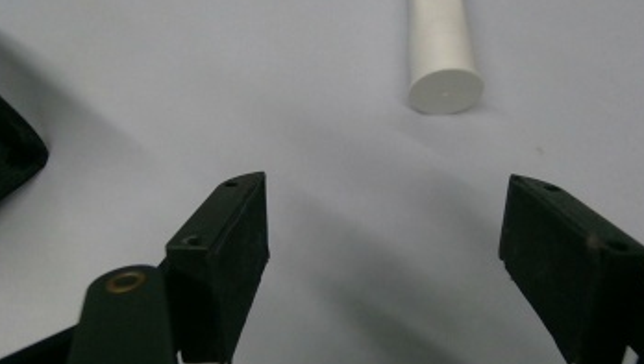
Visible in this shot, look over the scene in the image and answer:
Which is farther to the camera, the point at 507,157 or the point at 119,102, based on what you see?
the point at 119,102

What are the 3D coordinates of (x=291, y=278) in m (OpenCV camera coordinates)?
(-0.010, 0.032, 0.137)

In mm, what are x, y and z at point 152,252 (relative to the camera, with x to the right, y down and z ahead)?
(-59, 24, 144)

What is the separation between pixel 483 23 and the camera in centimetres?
17.0

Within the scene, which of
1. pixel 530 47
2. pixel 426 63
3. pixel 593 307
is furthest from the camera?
pixel 530 47

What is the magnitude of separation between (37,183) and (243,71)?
9.0cm

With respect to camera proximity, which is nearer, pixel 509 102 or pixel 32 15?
pixel 509 102

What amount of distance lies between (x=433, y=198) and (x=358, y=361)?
0.197 feet

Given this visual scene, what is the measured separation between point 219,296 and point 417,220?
0.088 metres

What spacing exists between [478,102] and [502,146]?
2.1 cm

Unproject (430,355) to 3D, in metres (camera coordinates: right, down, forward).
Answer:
(0.034, 0.054, 0.124)

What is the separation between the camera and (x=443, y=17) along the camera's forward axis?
0.478ft

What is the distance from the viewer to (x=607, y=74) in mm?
155

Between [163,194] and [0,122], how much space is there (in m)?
0.058

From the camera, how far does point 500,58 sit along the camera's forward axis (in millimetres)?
163

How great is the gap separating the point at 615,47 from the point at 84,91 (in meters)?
0.225

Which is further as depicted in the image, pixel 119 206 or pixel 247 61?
pixel 247 61

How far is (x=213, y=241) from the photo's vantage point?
0.069 m

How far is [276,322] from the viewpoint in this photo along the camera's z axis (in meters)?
0.132

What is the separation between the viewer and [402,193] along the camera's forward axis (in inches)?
5.69

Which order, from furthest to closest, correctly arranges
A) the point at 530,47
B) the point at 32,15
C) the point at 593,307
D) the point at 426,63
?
1. the point at 32,15
2. the point at 530,47
3. the point at 426,63
4. the point at 593,307

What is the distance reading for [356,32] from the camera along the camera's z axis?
0.571ft

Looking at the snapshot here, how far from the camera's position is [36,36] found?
0.189 metres
